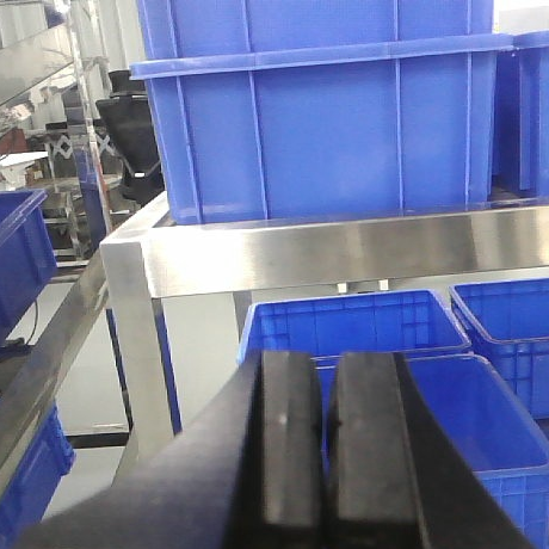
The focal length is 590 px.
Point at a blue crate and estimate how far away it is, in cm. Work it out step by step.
Pixel: (369, 130)
Opposite edges: (159, 146), (492, 120)
Size in the image = sqrt((492 - 159)**2 + (146 - 120)**2) = 334 px
True size ~ 31.9 cm
Depth = focal length * true size / size in the image = 590 * 31.9 / 334 = 56.4 cm
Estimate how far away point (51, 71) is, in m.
1.019
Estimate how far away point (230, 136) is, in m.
0.561
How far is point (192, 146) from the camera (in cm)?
56.3
